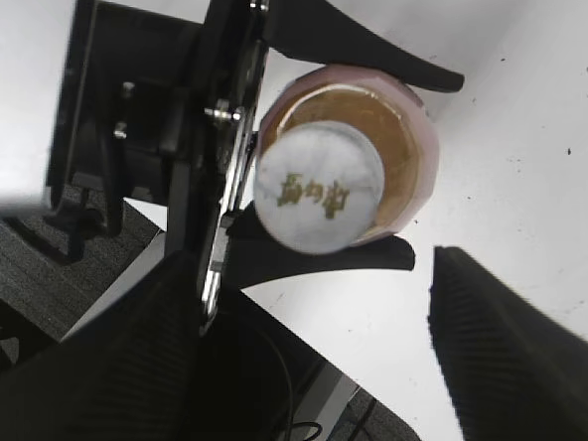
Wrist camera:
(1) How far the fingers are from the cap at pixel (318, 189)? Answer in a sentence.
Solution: I estimate 31 mm.
